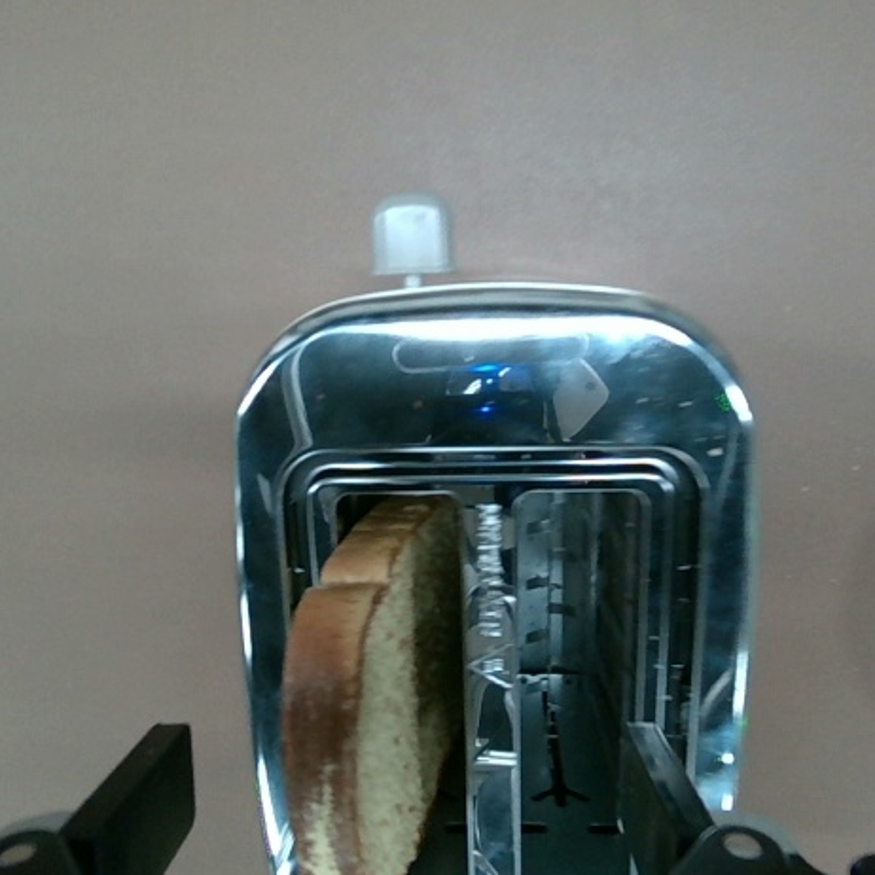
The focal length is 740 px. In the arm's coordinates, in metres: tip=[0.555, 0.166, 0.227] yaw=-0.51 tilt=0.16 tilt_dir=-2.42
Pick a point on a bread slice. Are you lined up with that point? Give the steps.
Bread slice: pixel (370, 711)
Where the gripper would land: (434, 603)
Gap right in the picture: about -0.012 m
Gap up in the picture: about -0.005 m
Picture right, in the arm's axes = (cos(yaw), sin(yaw)) = (cos(-0.51), sin(-0.51)) = (0.873, -0.488)
Picture up, in the arm's axes = (-sin(yaw), cos(yaw)) = (0.488, 0.873)
Move = gap right * picture right + gap up * picture up = -0.012 * (0.873, -0.488) + (-0.005) * (0.488, 0.873) = (-0.013, 0.001) m
New position = tip + move = (0.555, 0.166) + (-0.013, 0.001) = (0.542, 0.167) m
Length of the move = sqrt((-0.013)^2 + 0.001^2) = 0.013 m
Lined up (within 0.02 m)? 0.013 < 0.02, so yes
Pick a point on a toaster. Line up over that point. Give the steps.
Toaster: pixel (576, 415)
Where the gripper would land: (434, 603)
Gap right in the picture: about 0.042 m
Gap up in the picture: about 0.064 m
Picture right, in the arm's axes = (cos(yaw), sin(yaw)) = (cos(-0.51), sin(-0.51)) = (0.873, -0.488)
Picture up, in the arm's axes = (-sin(yaw), cos(yaw)) = (0.488, 0.873)
Move = gap right * picture right + gap up * picture up = 0.042 * (0.873, -0.488) + 0.064 * (0.488, 0.873) = (0.068, 0.035) m
New position = tip + move = (0.555, 0.166) + (0.068, 0.035) = (0.623, 0.201) m
Length of the move = sqrt(0.068^2 + 0.035^2) = 0.076 m
Already lined up (within 0.02 m)? 0.076 >= 0.02, so no
